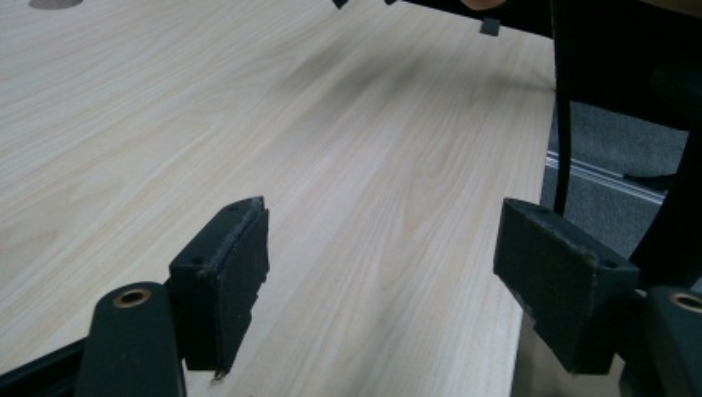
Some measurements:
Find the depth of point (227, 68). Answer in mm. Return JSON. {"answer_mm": 318}
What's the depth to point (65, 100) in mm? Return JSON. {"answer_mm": 272}
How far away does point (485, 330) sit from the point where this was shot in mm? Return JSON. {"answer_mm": 174}
